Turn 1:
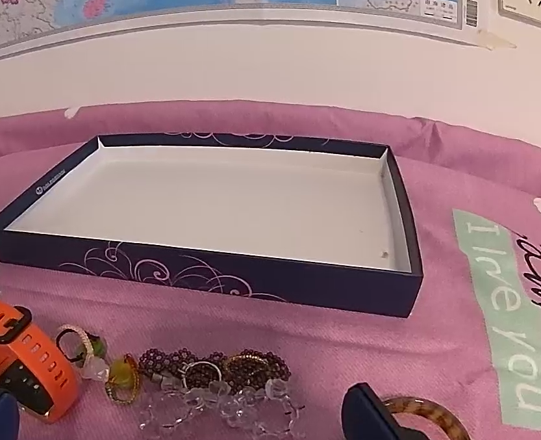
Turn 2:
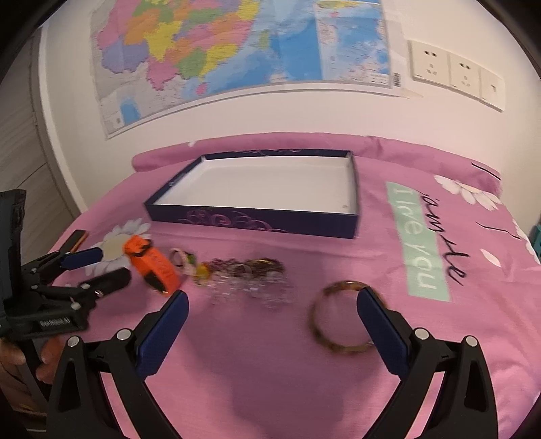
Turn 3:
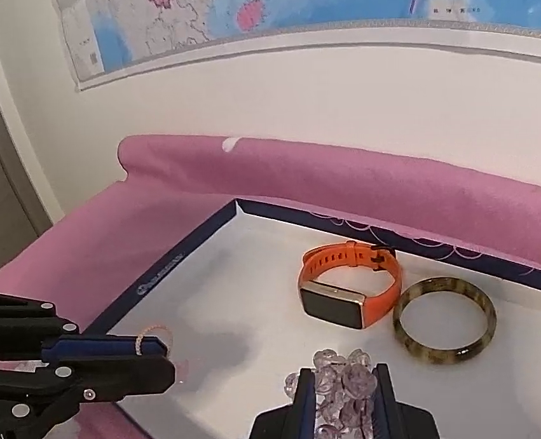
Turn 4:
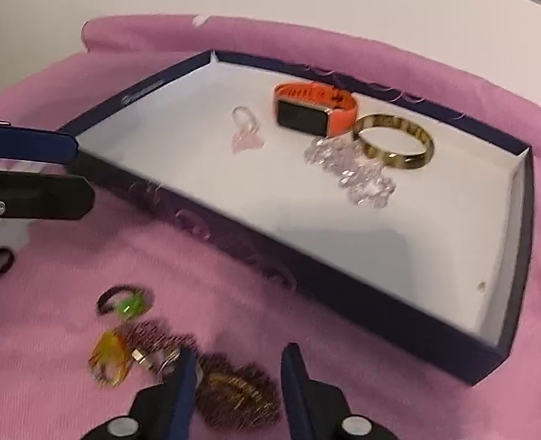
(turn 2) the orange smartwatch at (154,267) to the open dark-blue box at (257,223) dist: 0.118 metres
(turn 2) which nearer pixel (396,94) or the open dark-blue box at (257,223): the open dark-blue box at (257,223)
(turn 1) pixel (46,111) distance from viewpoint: 0.484 metres
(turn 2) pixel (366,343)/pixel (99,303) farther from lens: pixel (99,303)
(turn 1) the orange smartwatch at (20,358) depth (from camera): 0.124 metres
